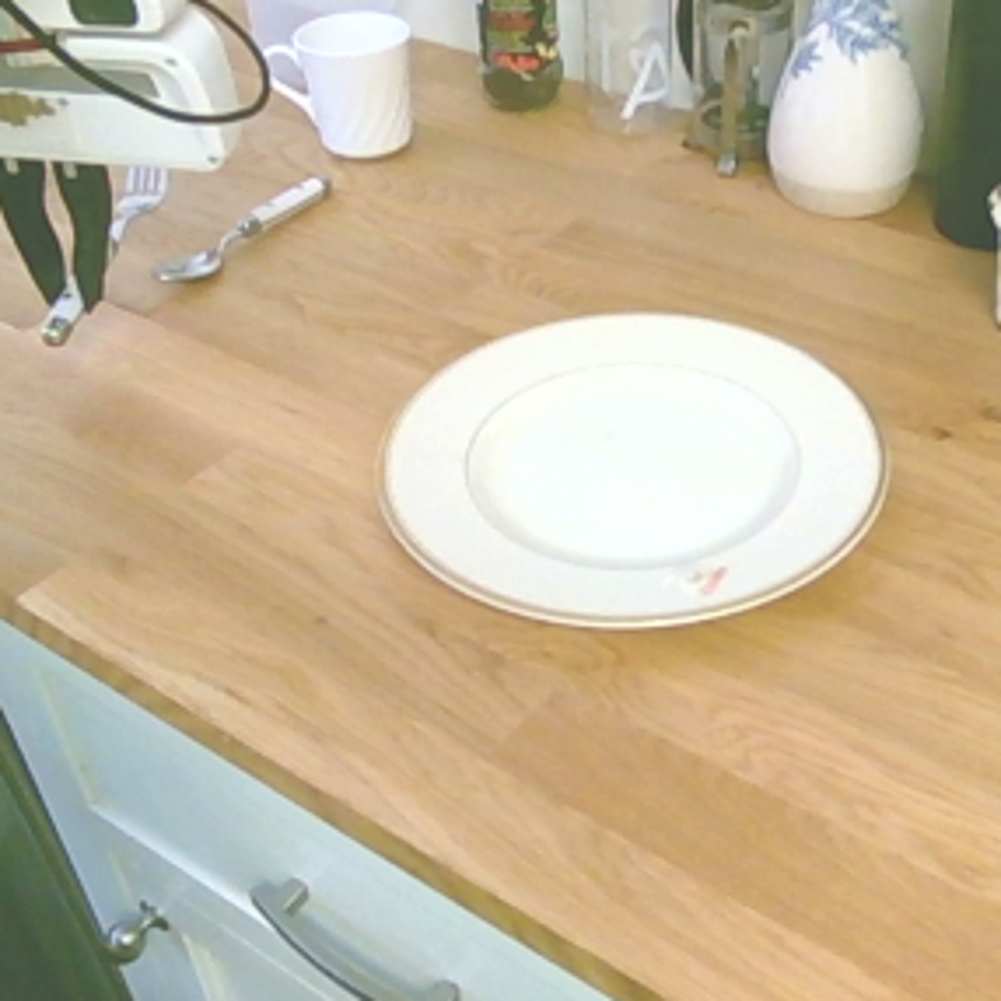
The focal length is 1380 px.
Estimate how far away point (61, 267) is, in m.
0.762
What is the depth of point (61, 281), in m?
0.763
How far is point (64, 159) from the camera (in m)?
0.713
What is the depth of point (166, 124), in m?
0.691
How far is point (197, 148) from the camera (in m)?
0.697
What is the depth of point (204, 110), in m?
0.682
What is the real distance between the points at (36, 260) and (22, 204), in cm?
3.4
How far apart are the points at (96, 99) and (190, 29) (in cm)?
6.0
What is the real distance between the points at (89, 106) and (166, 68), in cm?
5.2
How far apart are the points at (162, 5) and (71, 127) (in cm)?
9.1
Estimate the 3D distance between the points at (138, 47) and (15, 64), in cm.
7.1
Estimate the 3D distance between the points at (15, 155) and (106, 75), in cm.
7.7
